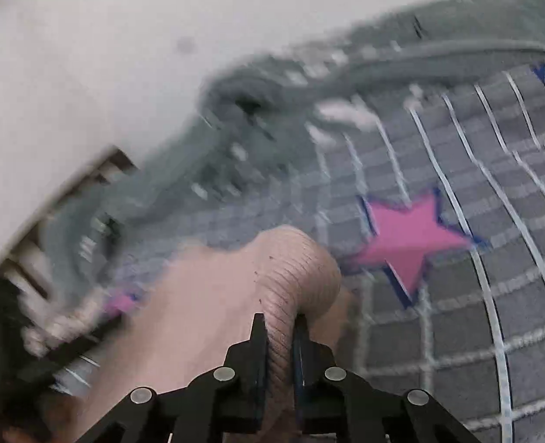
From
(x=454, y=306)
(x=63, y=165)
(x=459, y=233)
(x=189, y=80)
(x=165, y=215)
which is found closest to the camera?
(x=454, y=306)

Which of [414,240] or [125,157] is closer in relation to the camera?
[414,240]

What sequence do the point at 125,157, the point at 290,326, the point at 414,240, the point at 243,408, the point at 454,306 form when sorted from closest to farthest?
1. the point at 243,408
2. the point at 290,326
3. the point at 454,306
4. the point at 414,240
5. the point at 125,157

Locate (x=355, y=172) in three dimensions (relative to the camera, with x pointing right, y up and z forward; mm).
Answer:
(95, 59, 298)

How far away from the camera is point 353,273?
208 mm

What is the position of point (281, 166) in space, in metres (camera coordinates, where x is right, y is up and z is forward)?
(0.012, 0.078, 0.378)

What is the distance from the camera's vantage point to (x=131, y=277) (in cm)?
46.1

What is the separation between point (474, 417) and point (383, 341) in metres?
0.079

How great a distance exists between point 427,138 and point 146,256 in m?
0.480

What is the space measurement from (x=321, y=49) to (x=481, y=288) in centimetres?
44.9

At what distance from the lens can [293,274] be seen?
12.2 cm

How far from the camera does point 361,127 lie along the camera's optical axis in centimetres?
30.7

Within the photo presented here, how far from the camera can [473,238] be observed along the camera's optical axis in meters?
0.157

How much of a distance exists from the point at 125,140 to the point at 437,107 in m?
1.210

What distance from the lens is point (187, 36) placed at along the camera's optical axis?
0.682m

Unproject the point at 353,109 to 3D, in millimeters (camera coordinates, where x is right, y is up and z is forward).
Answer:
(101, 144, 311)

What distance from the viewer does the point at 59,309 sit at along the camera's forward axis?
684 millimetres

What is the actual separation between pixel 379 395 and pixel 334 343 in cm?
10.5

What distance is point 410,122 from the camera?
0.258 metres

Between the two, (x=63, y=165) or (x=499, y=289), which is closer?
(x=499, y=289)

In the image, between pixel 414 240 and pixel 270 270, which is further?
pixel 414 240

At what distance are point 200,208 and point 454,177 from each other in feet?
1.276

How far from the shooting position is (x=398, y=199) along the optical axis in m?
0.238
